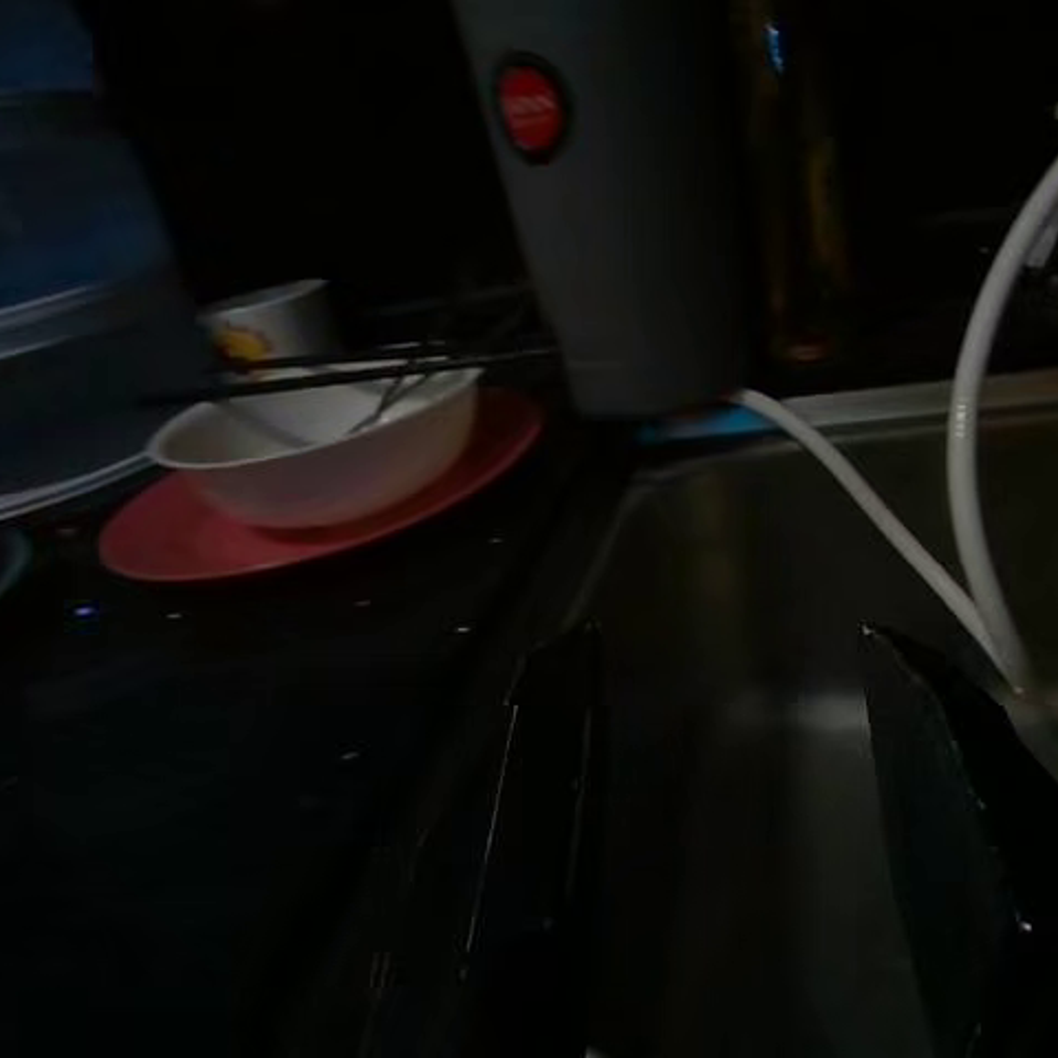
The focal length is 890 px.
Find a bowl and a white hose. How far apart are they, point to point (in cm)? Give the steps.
Bowl: pixel (283, 461), depth ≈ 36.6 cm
White hose: pixel (1048, 197), depth ≈ 36.1 cm
Offset across the image ≈ 33.2 cm
Depth offset = 36.6 - 36.1 = 0.5 cm
Straight-line distance = sqrt(offset across the image^2 + depth offset^2) = sqrt(33.2^2 + 0.5^2) = 33.2 cm
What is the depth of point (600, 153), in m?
0.419
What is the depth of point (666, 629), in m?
0.475
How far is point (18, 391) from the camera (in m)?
0.504
